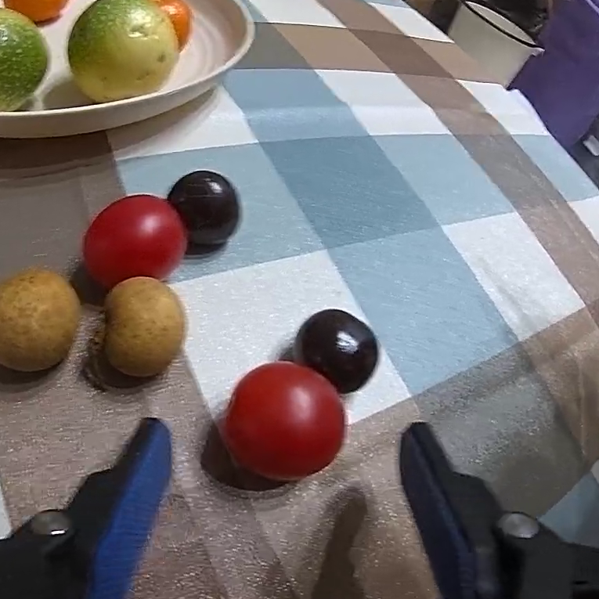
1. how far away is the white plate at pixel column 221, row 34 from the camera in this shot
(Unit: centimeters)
24.0
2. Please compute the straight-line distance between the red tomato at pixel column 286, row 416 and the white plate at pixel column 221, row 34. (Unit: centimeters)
22.1
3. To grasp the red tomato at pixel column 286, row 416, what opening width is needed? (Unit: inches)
1.2
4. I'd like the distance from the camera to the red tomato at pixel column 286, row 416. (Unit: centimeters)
11.4
